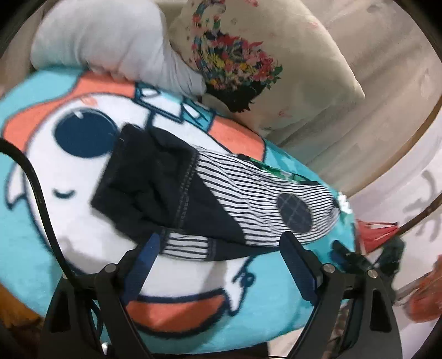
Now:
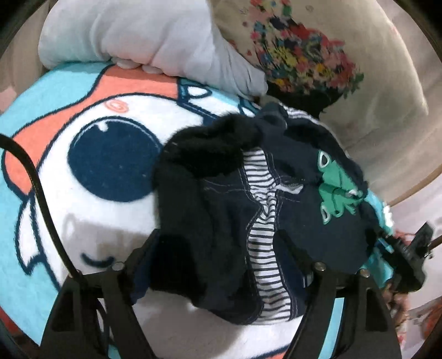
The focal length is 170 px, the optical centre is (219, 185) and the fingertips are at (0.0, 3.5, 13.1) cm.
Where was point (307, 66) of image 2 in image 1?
[232, 66]
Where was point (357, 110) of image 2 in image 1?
[283, 97]
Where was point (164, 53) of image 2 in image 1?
[127, 62]
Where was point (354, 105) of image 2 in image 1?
[279, 94]
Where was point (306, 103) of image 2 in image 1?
[236, 97]
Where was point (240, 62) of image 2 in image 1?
[183, 68]
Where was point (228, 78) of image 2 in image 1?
[174, 81]
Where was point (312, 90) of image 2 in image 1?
[238, 85]
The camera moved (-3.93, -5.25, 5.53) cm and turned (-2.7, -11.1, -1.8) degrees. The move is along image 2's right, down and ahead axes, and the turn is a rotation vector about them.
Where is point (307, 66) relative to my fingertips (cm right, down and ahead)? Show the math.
Same point in image 1: (232, 66)
Lens distortion: too large to triangulate
Depth ~ 15.2 cm
Right of the camera ~ 11.0 cm
Down from the camera ~ -14.8 cm
From the fingertips = (right, down, depth) - fingertips = (11.0, -14.8, 15.2) - (0.0, 3.5, 13.1) = (11.0, -18.3, 2.1) cm
Is that point where the fingertips would close? no
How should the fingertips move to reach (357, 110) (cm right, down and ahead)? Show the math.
Same point in image 1: (283, 97)
Lens distortion: too large to triangulate
Depth ~ 17.5 cm
Right of the camera ~ 20.8 cm
Down from the camera ~ -11.4 cm
From the fingertips = (right, down, depth) - fingertips = (20.8, -11.4, 17.5) - (0.0, 3.5, 13.1) = (20.8, -14.9, 4.4) cm
Is that point where the fingertips would close? no
